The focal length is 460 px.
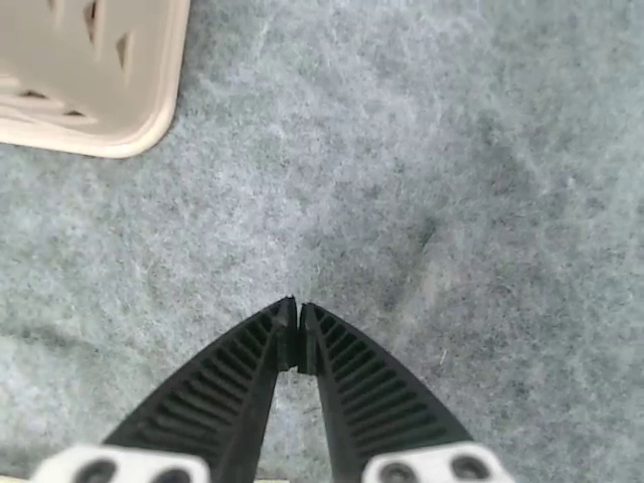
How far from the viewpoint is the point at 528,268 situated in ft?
0.56

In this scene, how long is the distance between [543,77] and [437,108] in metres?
0.04

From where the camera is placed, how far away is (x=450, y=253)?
172 millimetres

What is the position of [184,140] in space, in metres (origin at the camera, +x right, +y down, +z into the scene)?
(-0.051, -0.037, 0.175)

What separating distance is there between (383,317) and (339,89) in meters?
0.09

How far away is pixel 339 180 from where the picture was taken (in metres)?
0.17

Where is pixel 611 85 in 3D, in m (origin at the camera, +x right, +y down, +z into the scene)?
(0.109, -0.057, 0.170)

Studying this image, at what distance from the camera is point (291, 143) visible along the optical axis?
6.82 inches

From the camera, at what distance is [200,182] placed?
175mm

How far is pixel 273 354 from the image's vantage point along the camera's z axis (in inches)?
4.46

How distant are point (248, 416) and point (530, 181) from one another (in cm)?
13.5

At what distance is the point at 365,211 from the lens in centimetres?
17.2

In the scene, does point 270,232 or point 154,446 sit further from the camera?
point 270,232

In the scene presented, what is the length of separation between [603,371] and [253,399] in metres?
0.14

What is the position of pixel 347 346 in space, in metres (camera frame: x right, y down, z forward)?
(0.007, 0.027, 0.114)

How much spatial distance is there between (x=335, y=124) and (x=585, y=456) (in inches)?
5.98

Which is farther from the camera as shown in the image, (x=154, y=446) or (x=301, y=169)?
(x=301, y=169)

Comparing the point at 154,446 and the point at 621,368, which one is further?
the point at 621,368

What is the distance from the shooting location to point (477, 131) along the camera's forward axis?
0.17 m

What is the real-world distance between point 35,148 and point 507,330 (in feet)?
0.62

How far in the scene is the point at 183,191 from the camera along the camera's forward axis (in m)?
0.17
